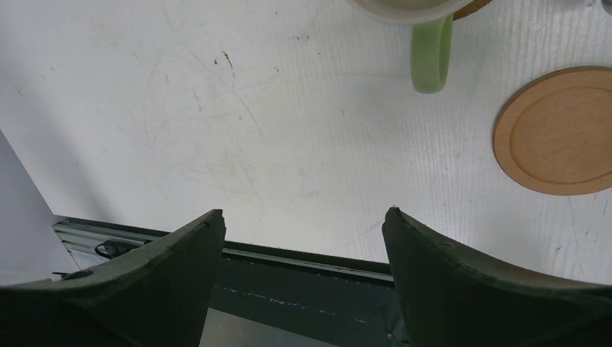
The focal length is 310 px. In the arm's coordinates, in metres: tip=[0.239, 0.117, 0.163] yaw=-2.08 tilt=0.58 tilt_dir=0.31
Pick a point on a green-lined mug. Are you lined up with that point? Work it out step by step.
Green-lined mug: pixel (423, 14)
Spot straight below the gripper: (381, 121)
Offset right in the picture ≈ 0.035 m
Offset up in the picture ≈ 0.085 m
Picture right, in the arm's axes = (cos(yaw), sin(yaw)) = (cos(-2.08), sin(-2.08)) = (-0.487, -0.873)
Picture up, in the arm's axes = (-sin(yaw), cos(yaw)) = (0.873, -0.487)
Move = offset right × picture right + offset up × picture up = 0.035 × (-0.487, -0.873) + 0.085 × (0.873, -0.487) = (0.057, -0.072) m
New position = tip + move = (0.239, 0.117) + (0.057, -0.072) = (0.296, 0.045) m
Distance to move = √(0.057² + (-0.072)²) = 0.092 m
Lined up (within 0.02 m)? 0.092 ≥ 0.02, so no
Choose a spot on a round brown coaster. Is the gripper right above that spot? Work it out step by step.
Round brown coaster: pixel (553, 126)
Spot straight below the gripper: (381, 121)
Offset right in the picture ≈ 0.120 m
Offset up in the picture ≈ 0.015 m
Picture right, in the arm's axes = (cos(yaw), sin(yaw)) = (cos(-2.08), sin(-2.08)) = (-0.487, -0.873)
Picture up, in the arm's axes = (-sin(yaw), cos(yaw)) = (0.873, -0.487)
Move = offset right × picture right + offset up × picture up = 0.120 × (-0.487, -0.873) + 0.015 × (0.873, -0.487) = (-0.045, -0.112) m
New position = tip + move = (0.239, 0.117) + (-0.045, -0.112) = (0.194, 0.005) m
Distance to move = √((-0.045)² + (-0.112)²) = 0.121 m
Lined up (within 0.02 m)? 0.121 ≥ 0.02, so no
